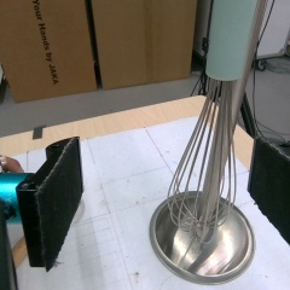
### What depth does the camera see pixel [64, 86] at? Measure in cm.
approx. 190.0 cm

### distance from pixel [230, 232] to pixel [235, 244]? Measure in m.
approx. 0.018 m

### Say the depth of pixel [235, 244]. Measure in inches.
approx. 14.1 in

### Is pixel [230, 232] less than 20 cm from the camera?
no

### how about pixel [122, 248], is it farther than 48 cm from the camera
no

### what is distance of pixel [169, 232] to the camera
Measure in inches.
approx. 14.8 in

